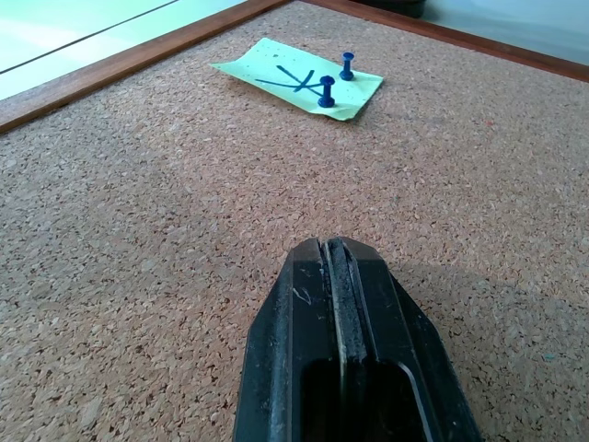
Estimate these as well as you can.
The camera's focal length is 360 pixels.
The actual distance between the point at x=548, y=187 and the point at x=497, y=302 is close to 7 centimeters.
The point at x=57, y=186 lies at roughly 13 centimeters from the camera.
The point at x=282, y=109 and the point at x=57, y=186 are 10 centimeters apart.
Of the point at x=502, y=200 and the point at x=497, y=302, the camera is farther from the point at x=502, y=200.
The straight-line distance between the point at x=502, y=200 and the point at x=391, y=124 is 6 centimeters.
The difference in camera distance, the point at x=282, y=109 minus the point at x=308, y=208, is 4 centimeters.
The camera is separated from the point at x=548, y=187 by 14 centimeters.
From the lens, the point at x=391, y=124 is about 16 centimeters away.
